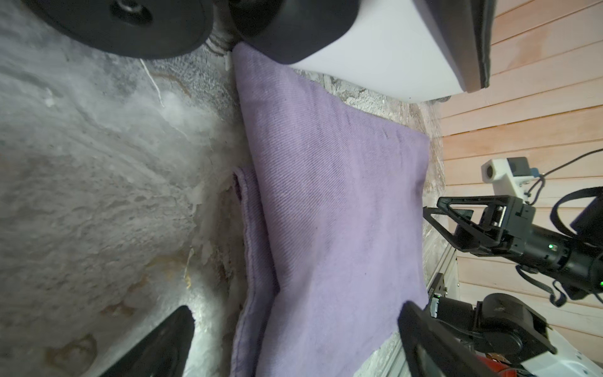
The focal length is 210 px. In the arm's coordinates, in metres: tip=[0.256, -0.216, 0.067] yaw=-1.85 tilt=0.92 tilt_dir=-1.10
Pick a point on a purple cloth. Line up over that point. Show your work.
Purple cloth: pixel (326, 212)
Where the gripper would land: (247, 295)
Gap right in the image ≈ 0.047 m
Gap up in the image ≈ 0.045 m
Image right, in the arm's axes = (cos(yaw), sin(yaw)) = (cos(-1.85), sin(-1.85)) = (-0.276, -0.961)
Image up, in the arm's axes = (-sin(yaw), cos(yaw)) = (0.961, -0.276)
Move = gap right × image right + gap up × image up = 0.047 × (-0.276, -0.961) + 0.045 × (0.961, -0.276) = (0.030, -0.058) m
Goal = tip + move = (0.256, -0.216) + (0.030, -0.058) = (0.286, -0.274) m
Distance to move = √(0.030² + (-0.058)²) = 0.065 m
Already lined up (within 0.02 m)? 0.065 ≥ 0.02, so no
